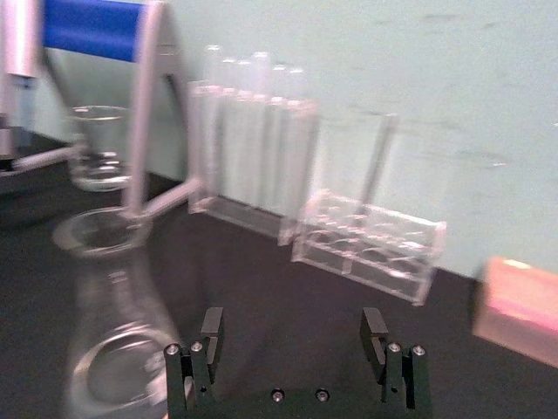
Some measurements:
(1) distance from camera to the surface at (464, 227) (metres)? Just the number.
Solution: 0.42
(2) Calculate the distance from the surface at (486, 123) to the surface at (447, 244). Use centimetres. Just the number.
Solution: 15
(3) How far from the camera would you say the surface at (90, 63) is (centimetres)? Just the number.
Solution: 60
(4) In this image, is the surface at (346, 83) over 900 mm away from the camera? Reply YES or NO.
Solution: NO
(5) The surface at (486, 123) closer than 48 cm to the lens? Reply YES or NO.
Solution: YES
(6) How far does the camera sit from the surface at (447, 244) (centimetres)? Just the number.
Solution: 43
